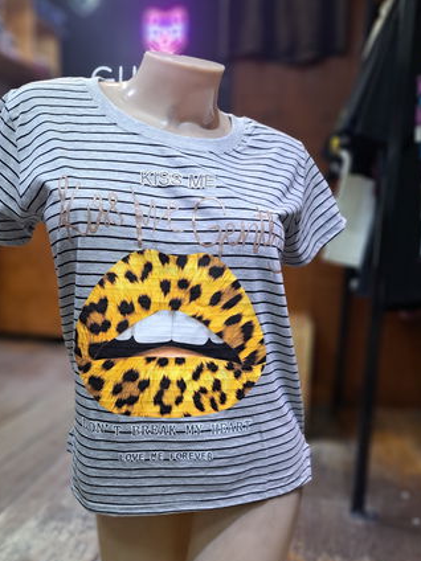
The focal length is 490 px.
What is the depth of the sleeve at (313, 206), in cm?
77.5
